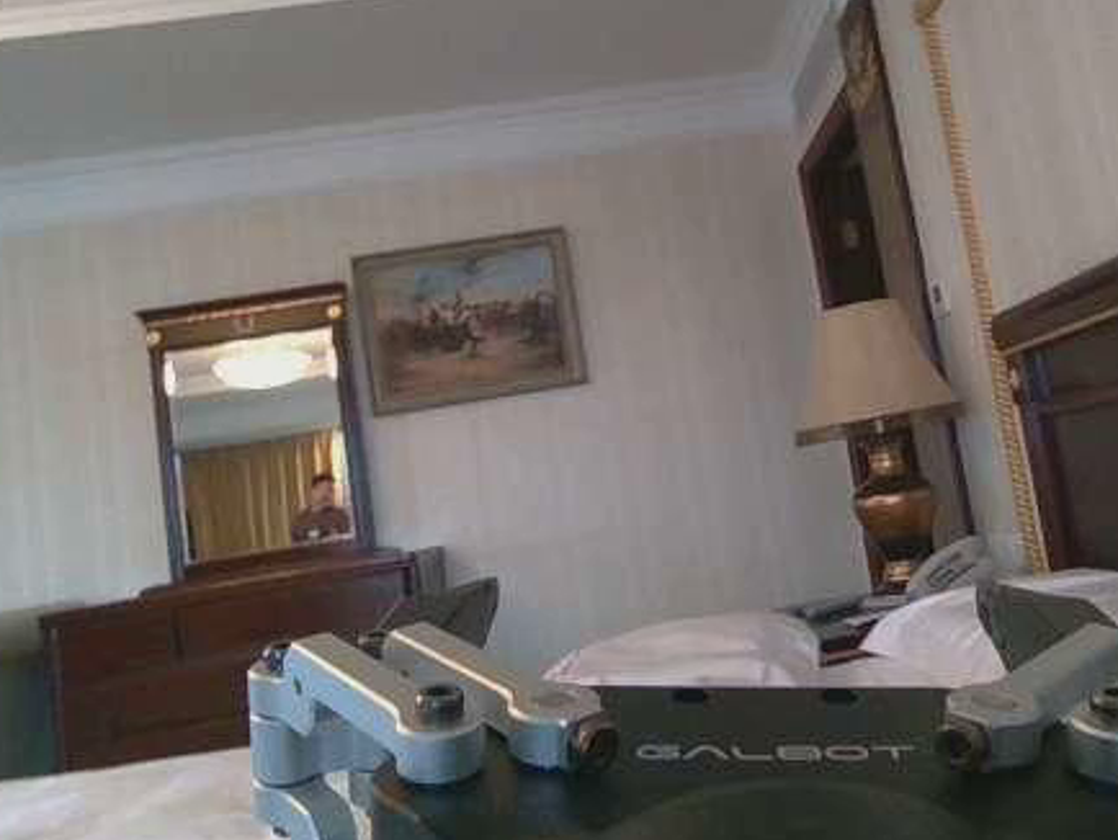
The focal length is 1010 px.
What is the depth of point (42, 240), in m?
3.491
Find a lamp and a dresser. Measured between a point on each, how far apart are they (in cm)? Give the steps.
Lamp: pixel (877, 385), depth: about 231.1 cm
Dresser: pixel (150, 668), depth: about 294.0 cm
Offset across the image: about 217.8 cm
Depth offset = 294.0 - 231.1 = 62.9 cm
Straight-line distance = sqrt(offset across the image^2 + depth offset^2) = sqrt(217.8^2 + 62.9^2) = 226.7 cm
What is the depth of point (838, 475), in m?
3.592
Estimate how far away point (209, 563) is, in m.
3.377
